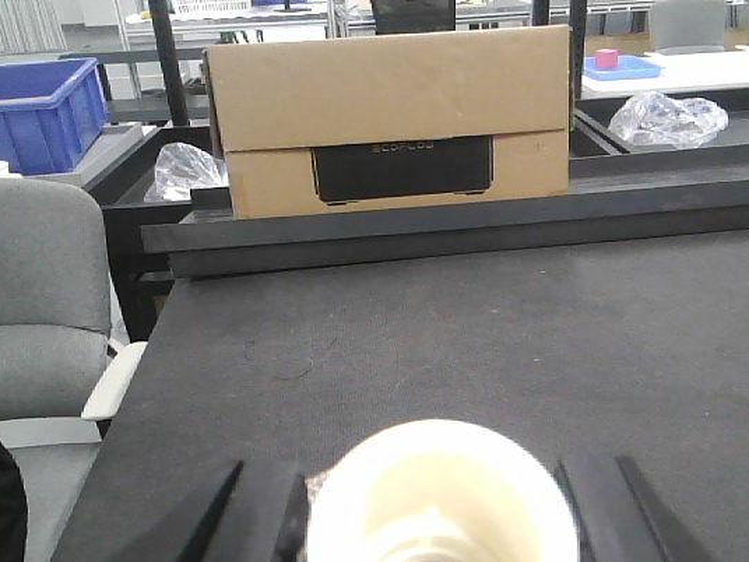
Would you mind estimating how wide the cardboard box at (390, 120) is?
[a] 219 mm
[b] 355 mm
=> a
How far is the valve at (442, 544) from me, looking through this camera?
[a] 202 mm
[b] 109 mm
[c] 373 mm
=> b
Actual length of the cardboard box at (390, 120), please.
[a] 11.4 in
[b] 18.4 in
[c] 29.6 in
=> b
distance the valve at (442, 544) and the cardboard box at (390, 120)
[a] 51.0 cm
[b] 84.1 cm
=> b
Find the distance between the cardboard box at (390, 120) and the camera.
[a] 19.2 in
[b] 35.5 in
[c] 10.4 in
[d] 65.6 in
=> b
